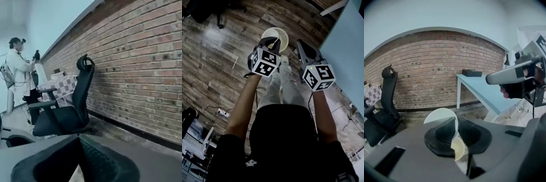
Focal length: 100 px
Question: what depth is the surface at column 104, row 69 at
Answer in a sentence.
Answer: That's 3.8 feet.

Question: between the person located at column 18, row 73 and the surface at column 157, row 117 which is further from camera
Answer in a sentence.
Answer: It would be the person located at column 18, row 73.

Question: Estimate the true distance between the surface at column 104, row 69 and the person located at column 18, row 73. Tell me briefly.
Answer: ~4.1 feet

